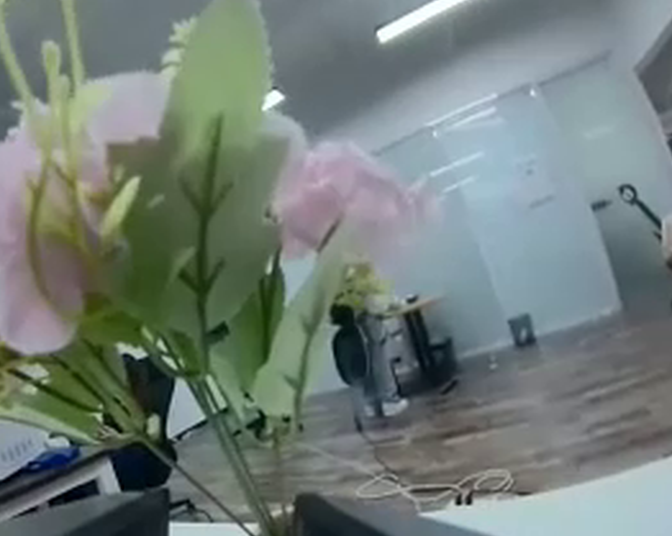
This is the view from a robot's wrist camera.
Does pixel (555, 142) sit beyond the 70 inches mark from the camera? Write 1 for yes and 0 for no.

1

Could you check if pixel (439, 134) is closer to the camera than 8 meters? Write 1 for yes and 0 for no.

1

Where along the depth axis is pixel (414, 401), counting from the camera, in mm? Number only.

3207

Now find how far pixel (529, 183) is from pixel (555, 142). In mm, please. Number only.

514

